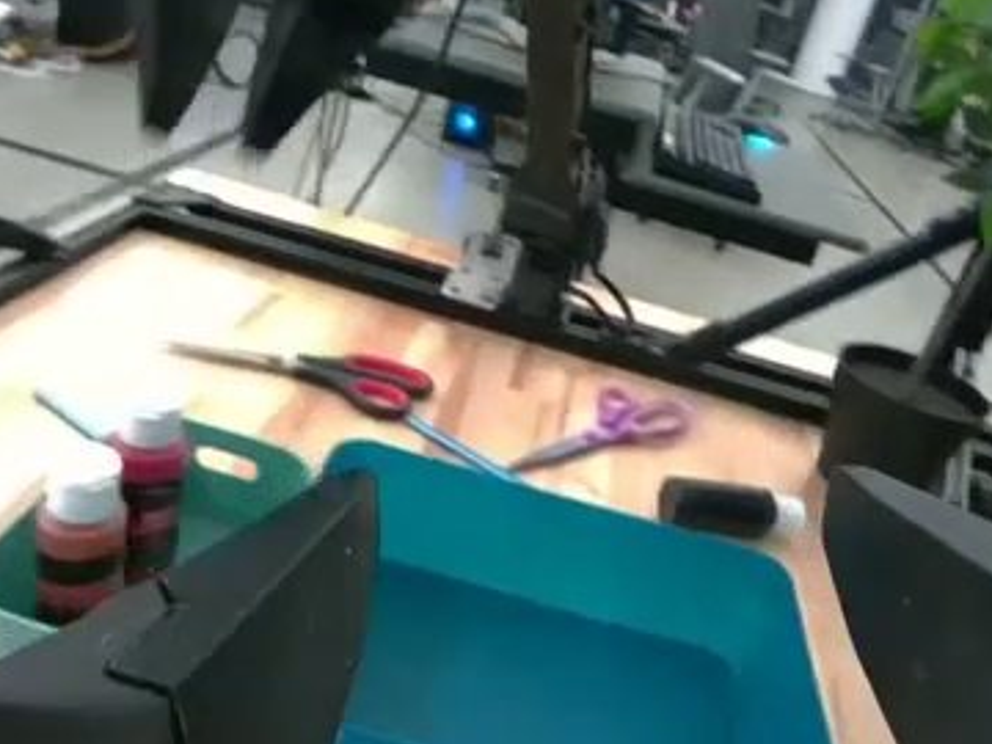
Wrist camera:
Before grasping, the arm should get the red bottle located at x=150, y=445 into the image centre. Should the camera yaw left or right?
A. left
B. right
A

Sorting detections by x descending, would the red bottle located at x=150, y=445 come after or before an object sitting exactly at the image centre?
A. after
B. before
A

